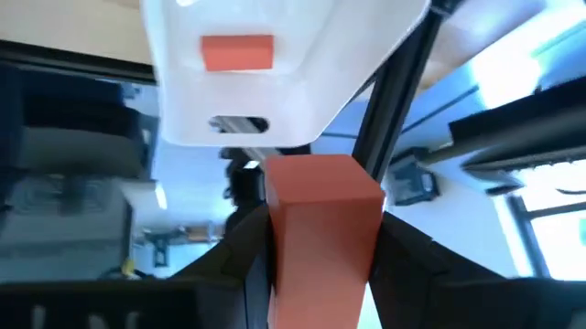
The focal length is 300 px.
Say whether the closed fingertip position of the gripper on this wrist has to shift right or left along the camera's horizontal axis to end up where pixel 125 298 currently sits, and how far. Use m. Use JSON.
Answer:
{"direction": "left", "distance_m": 0.030}

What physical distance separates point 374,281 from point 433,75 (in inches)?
13.27

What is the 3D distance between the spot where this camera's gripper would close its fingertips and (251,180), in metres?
0.414

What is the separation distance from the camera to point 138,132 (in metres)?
0.808

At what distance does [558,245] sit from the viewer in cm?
213.7

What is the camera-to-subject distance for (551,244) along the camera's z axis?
2175 mm

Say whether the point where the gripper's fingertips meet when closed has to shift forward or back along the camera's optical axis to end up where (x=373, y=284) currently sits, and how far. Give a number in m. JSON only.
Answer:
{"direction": "back", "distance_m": 0.021}

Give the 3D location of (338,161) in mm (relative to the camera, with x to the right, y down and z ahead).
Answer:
(16, -1, 100)

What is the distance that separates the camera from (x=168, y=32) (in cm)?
22.4

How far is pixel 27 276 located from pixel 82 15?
90.8 cm

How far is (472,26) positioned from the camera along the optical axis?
0.283 m

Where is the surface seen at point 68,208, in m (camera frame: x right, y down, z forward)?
(-0.646, 0.132, 0.846)

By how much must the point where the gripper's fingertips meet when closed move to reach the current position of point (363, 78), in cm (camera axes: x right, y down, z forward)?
(3.6, -7.3, 8.1)

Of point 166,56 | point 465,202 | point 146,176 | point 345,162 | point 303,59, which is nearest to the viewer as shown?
point 345,162

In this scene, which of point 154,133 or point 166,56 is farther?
point 154,133

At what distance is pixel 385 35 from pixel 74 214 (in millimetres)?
993

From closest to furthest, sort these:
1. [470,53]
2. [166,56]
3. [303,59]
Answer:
[166,56], [303,59], [470,53]

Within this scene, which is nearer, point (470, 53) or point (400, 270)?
point (400, 270)

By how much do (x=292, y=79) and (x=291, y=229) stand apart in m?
0.233

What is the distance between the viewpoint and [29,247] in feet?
2.623

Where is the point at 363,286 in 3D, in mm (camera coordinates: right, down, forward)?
(22, 39, 92)

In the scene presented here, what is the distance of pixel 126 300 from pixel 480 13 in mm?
338

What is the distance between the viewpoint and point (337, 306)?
0.095 metres

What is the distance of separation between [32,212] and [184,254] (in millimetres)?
2806

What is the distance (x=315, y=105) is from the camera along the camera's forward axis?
0.270 metres

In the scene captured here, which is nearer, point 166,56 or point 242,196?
point 166,56

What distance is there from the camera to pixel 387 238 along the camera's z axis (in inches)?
3.02
